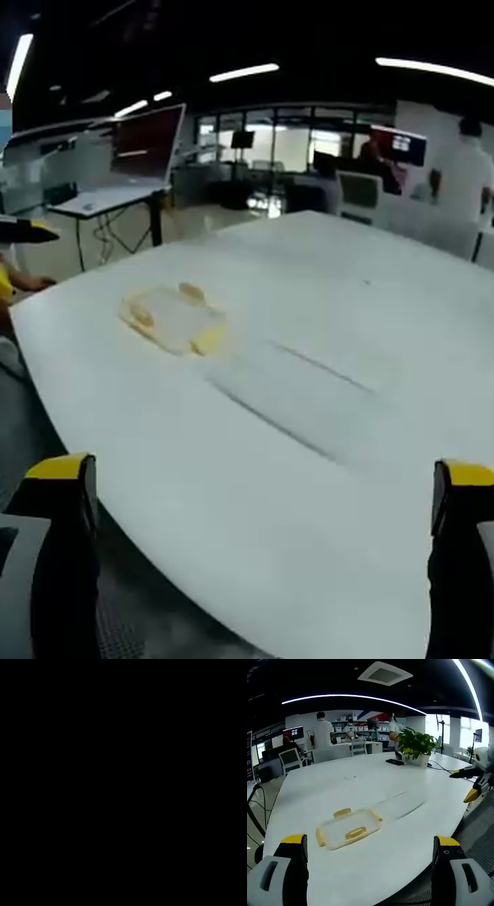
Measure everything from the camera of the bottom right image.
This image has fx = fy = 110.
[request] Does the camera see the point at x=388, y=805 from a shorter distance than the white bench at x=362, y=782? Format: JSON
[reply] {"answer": true}
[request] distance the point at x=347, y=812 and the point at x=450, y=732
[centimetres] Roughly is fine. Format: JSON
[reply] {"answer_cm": 622}
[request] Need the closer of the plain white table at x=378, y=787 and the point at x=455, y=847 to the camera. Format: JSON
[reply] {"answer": "point at x=455, y=847"}
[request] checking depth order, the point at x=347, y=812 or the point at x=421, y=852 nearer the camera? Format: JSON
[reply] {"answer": "point at x=421, y=852"}
